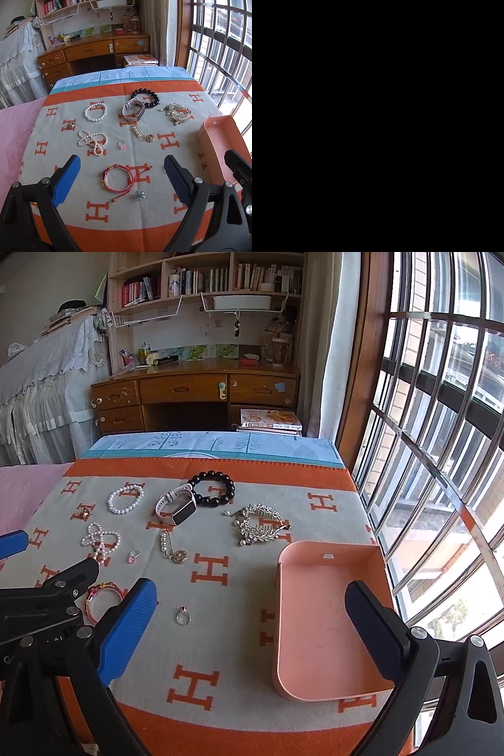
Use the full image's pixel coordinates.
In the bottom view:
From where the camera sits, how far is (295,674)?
191 mm

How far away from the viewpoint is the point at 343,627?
0.760 feet

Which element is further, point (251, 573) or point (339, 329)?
point (339, 329)

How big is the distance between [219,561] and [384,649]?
25.3 cm

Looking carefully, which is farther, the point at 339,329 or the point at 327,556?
the point at 339,329

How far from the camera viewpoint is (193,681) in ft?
0.606

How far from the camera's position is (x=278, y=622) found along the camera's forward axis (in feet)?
0.661

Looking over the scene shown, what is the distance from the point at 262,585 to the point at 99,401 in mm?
1430

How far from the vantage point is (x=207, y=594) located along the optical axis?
0.263 meters

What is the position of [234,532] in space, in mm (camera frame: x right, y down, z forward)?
(-25, 41, 340)

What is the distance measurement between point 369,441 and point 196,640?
93.8 centimetres

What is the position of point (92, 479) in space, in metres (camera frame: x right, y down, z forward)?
(-0.348, -0.059, 0.431)

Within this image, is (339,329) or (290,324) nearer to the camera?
(339,329)

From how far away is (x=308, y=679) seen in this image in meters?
0.186

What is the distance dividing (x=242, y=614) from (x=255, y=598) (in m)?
0.026

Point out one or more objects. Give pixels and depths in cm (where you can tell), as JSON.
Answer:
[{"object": "pink box", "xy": [321, 639], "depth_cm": 22.0}, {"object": "small ring", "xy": [183, 616]}]

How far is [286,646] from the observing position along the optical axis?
21.4cm

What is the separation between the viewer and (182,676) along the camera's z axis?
0.186 metres
